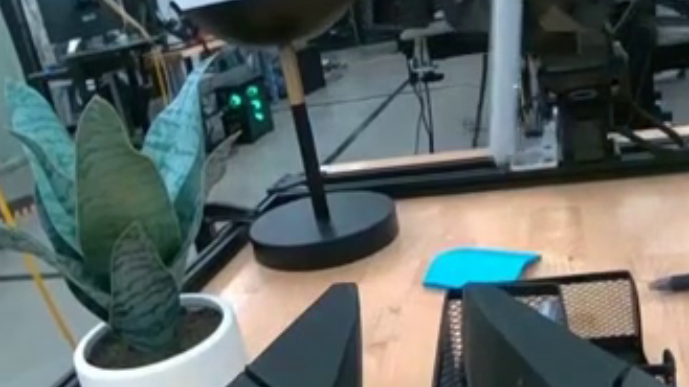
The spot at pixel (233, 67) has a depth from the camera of 480.4 cm.
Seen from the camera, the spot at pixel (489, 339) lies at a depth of 8.8 cm.
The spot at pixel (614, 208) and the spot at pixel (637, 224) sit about 4.9 cm from each other.
